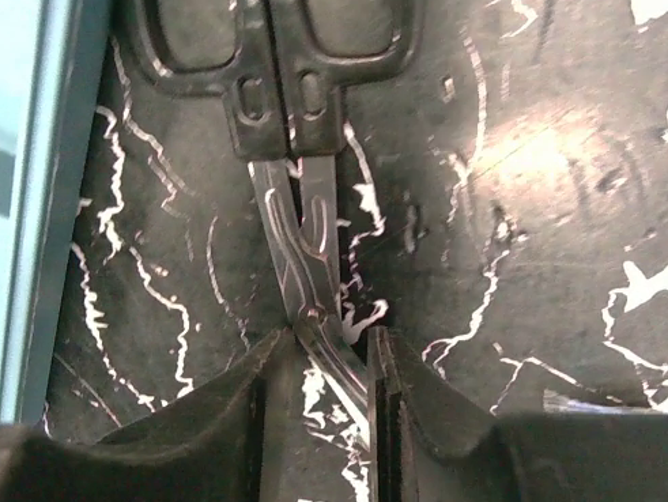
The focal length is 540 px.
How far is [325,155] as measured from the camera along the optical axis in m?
0.13

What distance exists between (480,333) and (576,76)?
6.9 cm

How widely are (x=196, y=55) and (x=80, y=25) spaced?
2.7cm

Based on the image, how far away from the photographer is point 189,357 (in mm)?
161

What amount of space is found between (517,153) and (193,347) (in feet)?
0.34

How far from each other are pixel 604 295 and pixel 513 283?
24mm

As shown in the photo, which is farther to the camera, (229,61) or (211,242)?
(211,242)

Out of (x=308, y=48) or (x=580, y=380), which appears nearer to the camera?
(x=308, y=48)

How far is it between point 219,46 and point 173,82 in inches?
0.54

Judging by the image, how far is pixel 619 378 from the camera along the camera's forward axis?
0.15 metres

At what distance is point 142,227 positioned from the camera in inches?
5.60

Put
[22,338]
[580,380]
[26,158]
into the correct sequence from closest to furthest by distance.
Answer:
[26,158] → [22,338] → [580,380]

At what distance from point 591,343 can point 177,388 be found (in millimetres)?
124

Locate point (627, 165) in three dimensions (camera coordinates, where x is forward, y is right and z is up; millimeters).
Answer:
(120, 68, 20)

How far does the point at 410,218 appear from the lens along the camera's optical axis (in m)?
0.13

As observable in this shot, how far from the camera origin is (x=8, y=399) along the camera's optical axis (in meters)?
0.14

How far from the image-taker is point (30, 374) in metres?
0.14

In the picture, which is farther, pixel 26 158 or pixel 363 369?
pixel 363 369

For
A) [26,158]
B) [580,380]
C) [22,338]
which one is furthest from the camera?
[580,380]

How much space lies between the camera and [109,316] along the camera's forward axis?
0.16m

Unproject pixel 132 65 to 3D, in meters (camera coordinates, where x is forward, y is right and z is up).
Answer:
(0.123, -0.045, 0.041)

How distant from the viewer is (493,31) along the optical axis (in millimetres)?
111

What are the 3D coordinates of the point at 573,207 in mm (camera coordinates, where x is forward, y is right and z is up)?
(126, 58, 10)
